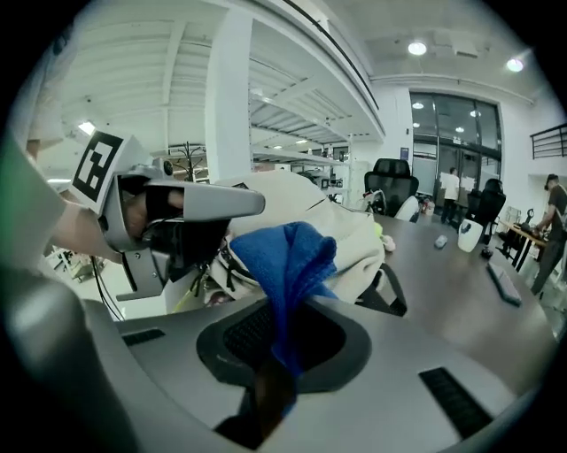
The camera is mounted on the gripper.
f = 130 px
1. Nearer to camera: the surface at (314, 111), or the surface at (286, 272)?
the surface at (286, 272)
2. Nearer to camera: the surface at (357, 165), or the surface at (330, 162)?
the surface at (330, 162)
3. Nearer to camera: the surface at (403, 264), or the surface at (166, 173)?
the surface at (166, 173)
